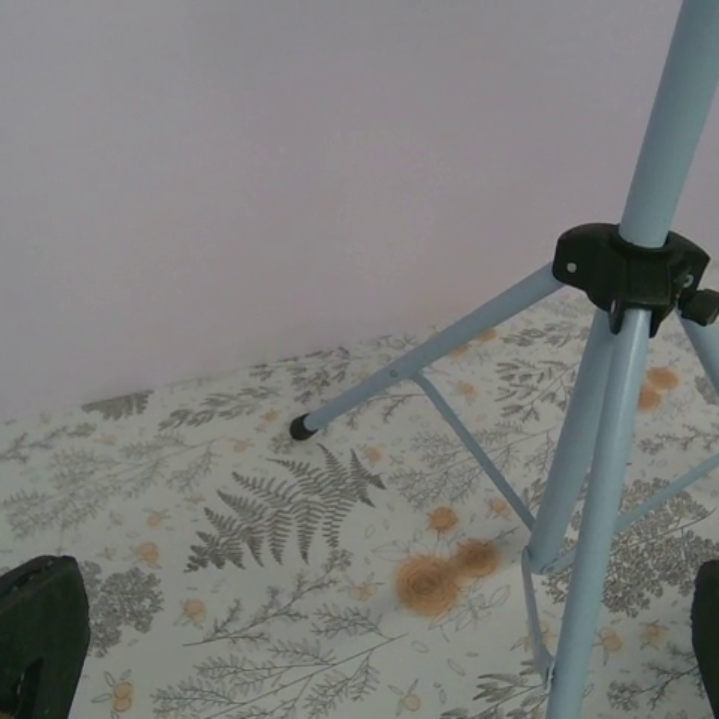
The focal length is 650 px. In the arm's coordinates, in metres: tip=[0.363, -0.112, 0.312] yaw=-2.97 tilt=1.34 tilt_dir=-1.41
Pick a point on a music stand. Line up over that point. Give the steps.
Music stand: pixel (617, 390)
Where the gripper would land: below the image
Offset right in the image ≈ 0.094 m
Offset up in the image ≈ 0.141 m
Image right, in the arm's axes = (cos(yaw), sin(yaw)) = (cos(-2.97), sin(-2.97)) = (-0.985, -0.171)
Image up, in the arm's axes = (-sin(yaw), cos(yaw)) = (0.171, -0.985)
Move = offset right × image right + offset up × image up = 0.094 × (-0.985, -0.171) + 0.141 × (0.171, -0.985) = (-0.068, -0.155) m
Target = tip + move = (0.363, -0.112) + (-0.068, -0.155) = (0.295, -0.267) m
Distance to move = √((-0.068)² + (-0.155)²) = 0.169 m
Lined up to begin with (within 0.02 m)? 0.169 ≥ 0.02, so no
